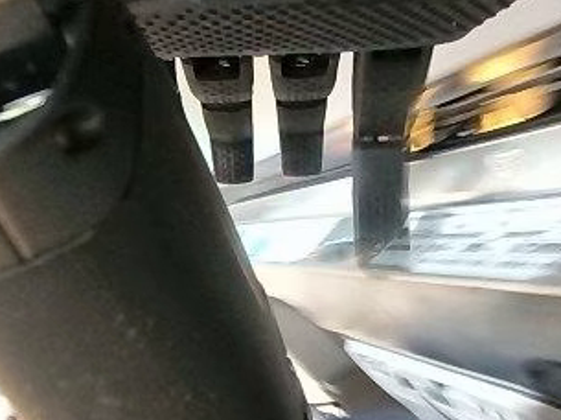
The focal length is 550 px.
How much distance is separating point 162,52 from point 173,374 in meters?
0.053

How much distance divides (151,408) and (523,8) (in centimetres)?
11.8

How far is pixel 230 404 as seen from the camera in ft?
0.241

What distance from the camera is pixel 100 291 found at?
0.060 meters

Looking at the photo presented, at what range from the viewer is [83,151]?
0.055 m

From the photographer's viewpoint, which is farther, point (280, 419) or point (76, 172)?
point (280, 419)

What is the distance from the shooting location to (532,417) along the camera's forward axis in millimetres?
130

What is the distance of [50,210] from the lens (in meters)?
0.055

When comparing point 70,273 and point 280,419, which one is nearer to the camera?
point 70,273

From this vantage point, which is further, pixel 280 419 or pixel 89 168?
pixel 280 419

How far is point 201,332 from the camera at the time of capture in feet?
0.221

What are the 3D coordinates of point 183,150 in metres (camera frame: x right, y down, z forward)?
(-0.011, -0.007, 0.064)

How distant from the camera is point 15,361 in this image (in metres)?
0.063

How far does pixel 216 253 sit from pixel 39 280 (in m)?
0.021

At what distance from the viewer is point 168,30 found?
0.083m

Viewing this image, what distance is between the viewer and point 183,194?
6.4 cm

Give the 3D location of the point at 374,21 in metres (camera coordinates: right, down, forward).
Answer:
(0.013, -0.026, 0.081)

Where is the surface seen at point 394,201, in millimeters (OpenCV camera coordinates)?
(29, -2, 143)
